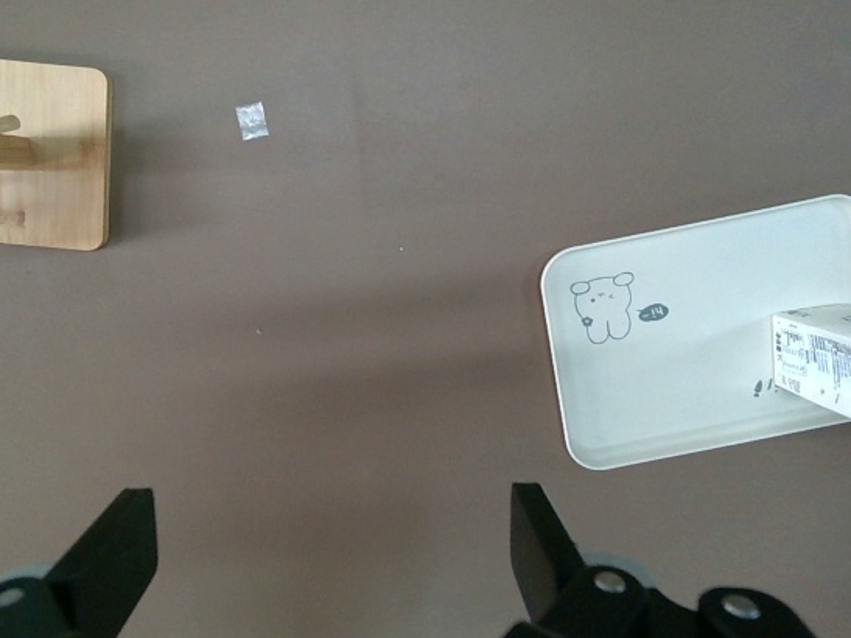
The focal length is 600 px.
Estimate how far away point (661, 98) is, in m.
0.537
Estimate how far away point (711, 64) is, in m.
0.533
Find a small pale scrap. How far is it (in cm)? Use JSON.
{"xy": [251, 115], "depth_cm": 53.7}
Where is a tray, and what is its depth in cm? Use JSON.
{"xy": [658, 318], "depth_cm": 56.2}
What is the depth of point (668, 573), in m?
0.600
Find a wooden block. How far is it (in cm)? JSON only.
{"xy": [47, 203], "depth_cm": 53.6}
